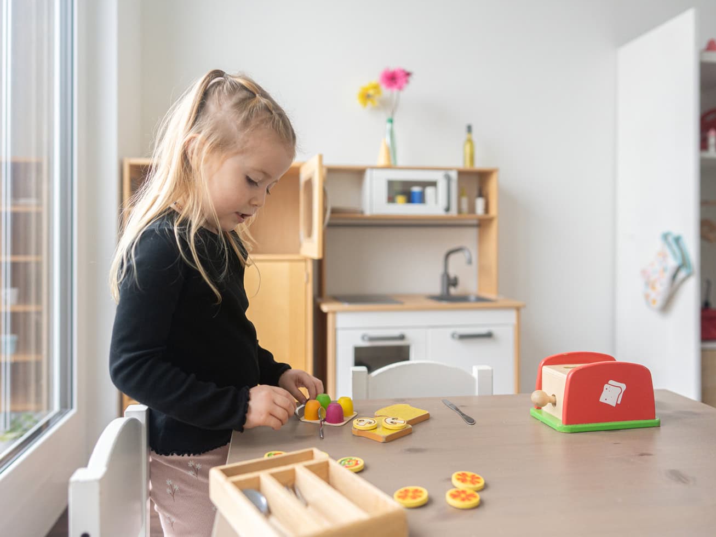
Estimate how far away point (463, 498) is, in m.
0.686
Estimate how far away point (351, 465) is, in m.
0.789
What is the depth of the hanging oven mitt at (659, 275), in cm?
282.4
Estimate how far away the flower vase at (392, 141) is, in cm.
291.8
